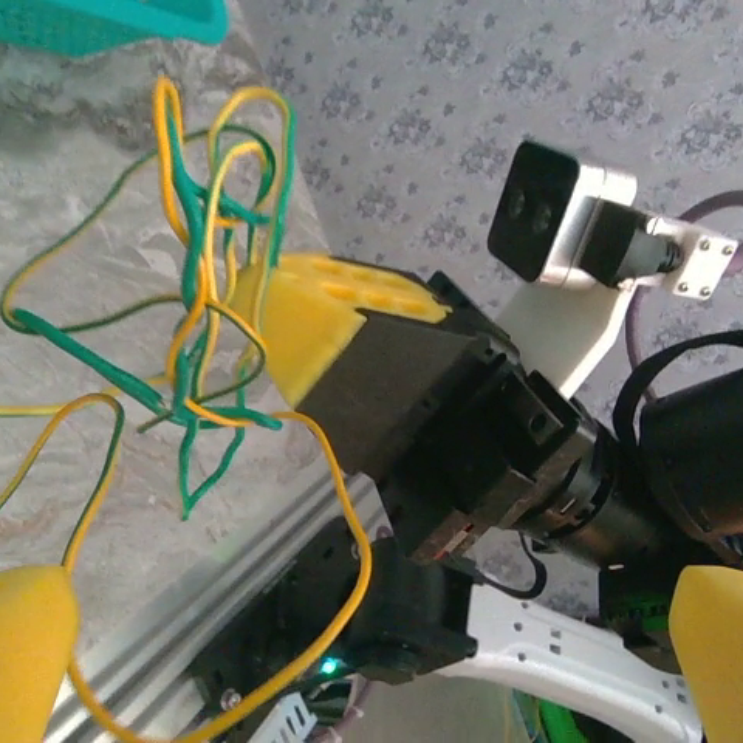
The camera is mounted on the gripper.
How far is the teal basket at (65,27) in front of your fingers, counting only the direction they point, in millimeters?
Approx. 313 mm.
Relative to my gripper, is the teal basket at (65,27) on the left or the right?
Left, no doubt.
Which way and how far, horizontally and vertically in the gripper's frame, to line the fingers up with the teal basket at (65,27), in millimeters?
It's 170 mm to the left and 101 mm up in the gripper's frame.
